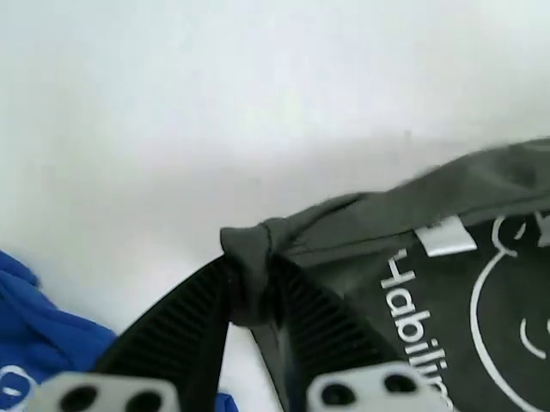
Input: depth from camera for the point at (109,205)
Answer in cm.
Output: It's roughly 24.2 centimetres from the lens.
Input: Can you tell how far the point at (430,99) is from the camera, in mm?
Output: Its depth is about 213 millimetres.
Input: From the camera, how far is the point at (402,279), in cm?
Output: Roughly 20.6 centimetres.
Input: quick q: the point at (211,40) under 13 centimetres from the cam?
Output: nope
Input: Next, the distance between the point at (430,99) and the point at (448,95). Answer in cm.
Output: Estimated: 0.9 centimetres.
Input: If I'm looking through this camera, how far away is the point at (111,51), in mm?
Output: Close to 247 millimetres.
